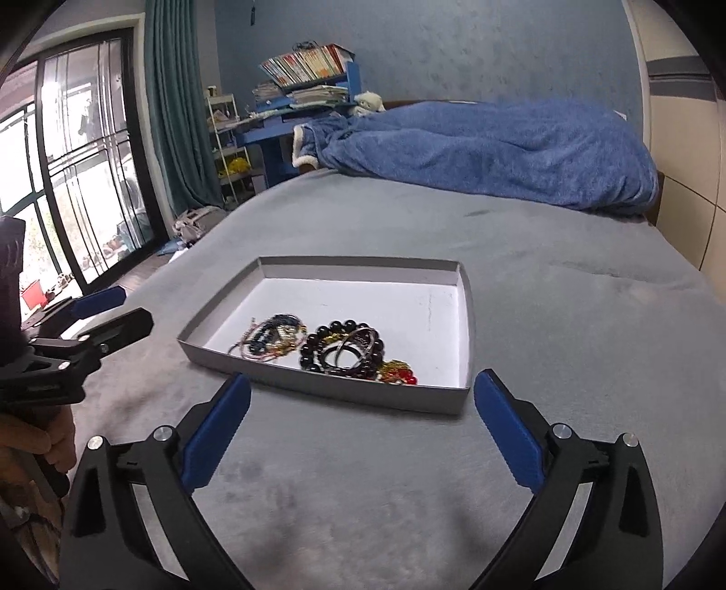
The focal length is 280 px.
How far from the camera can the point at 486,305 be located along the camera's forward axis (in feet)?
1.030

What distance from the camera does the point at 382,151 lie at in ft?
3.047

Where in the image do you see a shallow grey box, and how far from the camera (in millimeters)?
(318,390), 222 millimeters

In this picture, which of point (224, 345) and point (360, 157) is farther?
point (360, 157)

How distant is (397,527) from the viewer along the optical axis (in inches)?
5.23

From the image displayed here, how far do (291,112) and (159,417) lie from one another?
155.5cm

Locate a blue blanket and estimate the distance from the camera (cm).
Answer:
(499, 149), 75.6 cm

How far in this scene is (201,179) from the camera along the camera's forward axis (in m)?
1.748

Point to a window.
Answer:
(67, 158)

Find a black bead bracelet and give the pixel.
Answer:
(335, 348)

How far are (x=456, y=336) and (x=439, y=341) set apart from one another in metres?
0.020

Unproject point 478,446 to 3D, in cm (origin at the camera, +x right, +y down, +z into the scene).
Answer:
(8.9, 11.2, 17.4)

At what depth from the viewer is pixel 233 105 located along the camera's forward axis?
5.642ft

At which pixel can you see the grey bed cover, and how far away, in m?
(567, 318), 0.272 m

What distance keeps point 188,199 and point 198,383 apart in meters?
1.954

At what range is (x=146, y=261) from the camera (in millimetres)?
1602

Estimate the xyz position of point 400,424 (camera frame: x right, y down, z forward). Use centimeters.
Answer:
(3.2, 10.0, 20.2)

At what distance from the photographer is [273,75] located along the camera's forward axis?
1.358 m

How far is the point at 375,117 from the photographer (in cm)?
115.6

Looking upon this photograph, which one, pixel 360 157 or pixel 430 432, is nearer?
pixel 430 432

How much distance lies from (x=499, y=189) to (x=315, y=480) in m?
0.912

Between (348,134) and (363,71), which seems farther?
(363,71)
